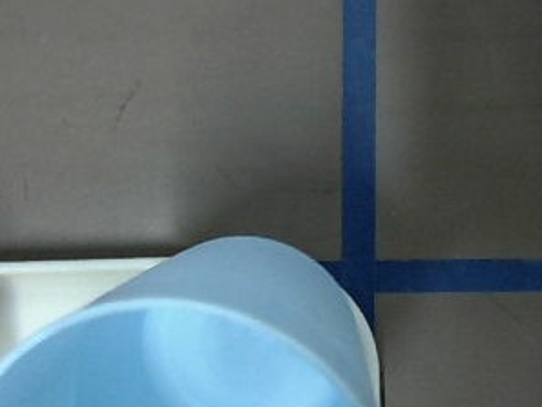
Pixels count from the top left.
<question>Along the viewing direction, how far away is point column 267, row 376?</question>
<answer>236 millimeters.</answer>
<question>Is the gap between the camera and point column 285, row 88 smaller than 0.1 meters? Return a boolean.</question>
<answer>False</answer>
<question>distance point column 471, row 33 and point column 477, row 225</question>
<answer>57 millimeters.</answer>
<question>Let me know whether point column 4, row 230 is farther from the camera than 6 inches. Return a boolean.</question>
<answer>True</answer>
